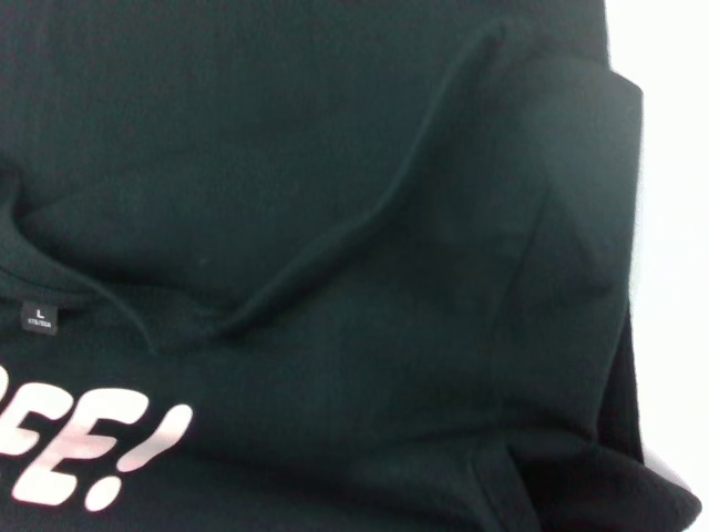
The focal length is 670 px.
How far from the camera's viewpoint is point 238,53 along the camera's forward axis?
31.3 cm

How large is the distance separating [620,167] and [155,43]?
0.218 m

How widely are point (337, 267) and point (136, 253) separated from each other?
91 millimetres

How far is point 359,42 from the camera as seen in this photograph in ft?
1.003

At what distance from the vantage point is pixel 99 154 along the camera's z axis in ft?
1.050

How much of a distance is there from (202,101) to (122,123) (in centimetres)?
4.0

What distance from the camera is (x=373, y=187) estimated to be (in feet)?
0.984

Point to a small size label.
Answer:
(39, 315)

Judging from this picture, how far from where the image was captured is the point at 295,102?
1.018 ft

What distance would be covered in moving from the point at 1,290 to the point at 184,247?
0.279 feet

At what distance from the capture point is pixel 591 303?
27.7 centimetres

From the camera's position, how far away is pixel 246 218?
0.991 feet

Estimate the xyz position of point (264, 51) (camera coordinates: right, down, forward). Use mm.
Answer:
(-45, -100, 312)

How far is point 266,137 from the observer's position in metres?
0.310

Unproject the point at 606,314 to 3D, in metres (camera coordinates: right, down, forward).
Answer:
(0.101, 0.019, 0.277)
